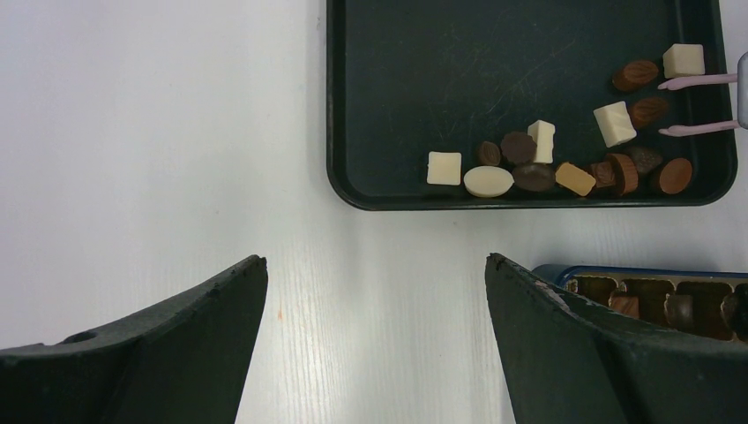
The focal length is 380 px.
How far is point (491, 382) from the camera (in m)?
0.315
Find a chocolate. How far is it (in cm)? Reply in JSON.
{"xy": [534, 176], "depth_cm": 31.5}
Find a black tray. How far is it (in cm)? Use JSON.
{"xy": [450, 70], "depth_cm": 34.5}
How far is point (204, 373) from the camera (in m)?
0.094
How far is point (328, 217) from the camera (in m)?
0.329
